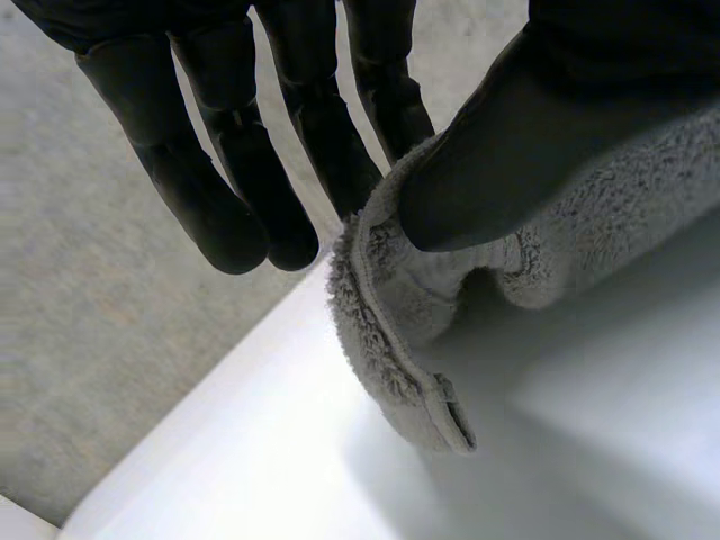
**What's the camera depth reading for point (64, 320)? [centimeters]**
57.8

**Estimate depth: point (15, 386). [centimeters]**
56.5

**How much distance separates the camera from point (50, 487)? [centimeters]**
59.0

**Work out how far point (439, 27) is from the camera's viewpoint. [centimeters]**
74.2

